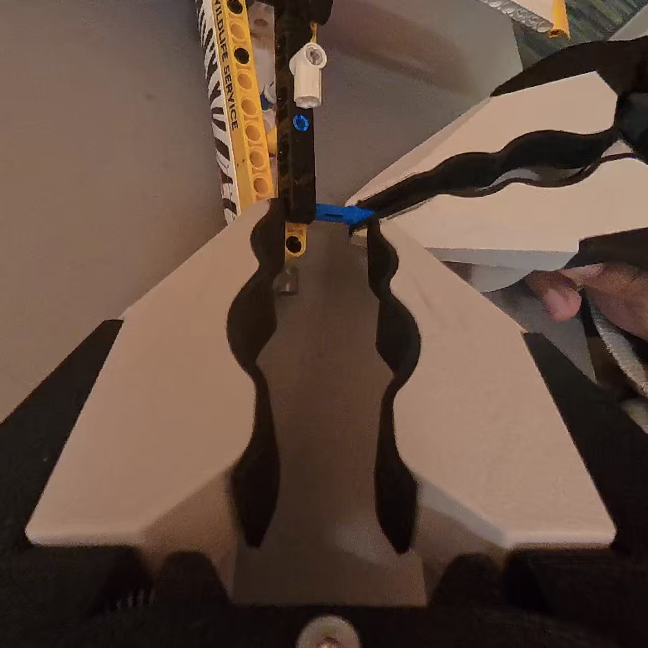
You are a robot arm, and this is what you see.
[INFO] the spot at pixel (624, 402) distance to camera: 28.3cm
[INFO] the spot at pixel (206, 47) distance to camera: 17.5cm
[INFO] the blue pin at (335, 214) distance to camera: 15.6cm
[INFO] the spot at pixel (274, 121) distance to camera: 17.2cm
